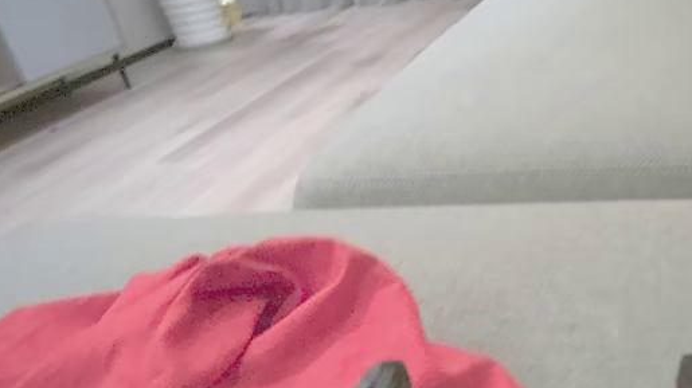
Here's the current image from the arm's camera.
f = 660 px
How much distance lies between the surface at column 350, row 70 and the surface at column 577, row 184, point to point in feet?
7.1 ft
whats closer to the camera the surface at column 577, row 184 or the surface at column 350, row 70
the surface at column 577, row 184
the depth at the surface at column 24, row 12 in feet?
9.2 ft
